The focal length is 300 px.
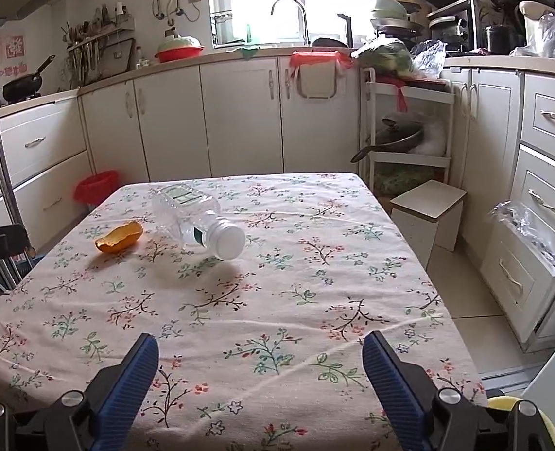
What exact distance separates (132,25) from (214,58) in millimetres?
959

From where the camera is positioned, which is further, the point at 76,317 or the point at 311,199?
the point at 311,199

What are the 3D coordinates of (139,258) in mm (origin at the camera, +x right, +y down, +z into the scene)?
(-168, 37, 336)

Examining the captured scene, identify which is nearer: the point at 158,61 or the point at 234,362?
the point at 234,362

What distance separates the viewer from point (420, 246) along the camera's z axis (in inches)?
33.71

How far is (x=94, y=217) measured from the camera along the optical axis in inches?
17.74

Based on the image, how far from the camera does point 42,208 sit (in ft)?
3.645

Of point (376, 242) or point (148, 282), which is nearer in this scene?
point (148, 282)

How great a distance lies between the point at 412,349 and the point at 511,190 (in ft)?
2.689

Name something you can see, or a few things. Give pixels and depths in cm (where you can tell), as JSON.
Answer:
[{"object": "wire cart", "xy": [412, 159]}, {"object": "small white stool", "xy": [431, 211], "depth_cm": 82.4}]

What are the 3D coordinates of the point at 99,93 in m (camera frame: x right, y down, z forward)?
(-0.945, -0.751, 1.302)

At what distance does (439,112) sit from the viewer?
1.105 metres

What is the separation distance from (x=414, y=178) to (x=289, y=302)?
43.19 inches

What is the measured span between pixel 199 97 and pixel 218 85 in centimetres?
11.2

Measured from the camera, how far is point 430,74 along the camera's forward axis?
38.30 inches

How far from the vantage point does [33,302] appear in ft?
0.826

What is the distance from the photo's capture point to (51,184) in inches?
45.80

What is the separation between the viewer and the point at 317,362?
0.191m
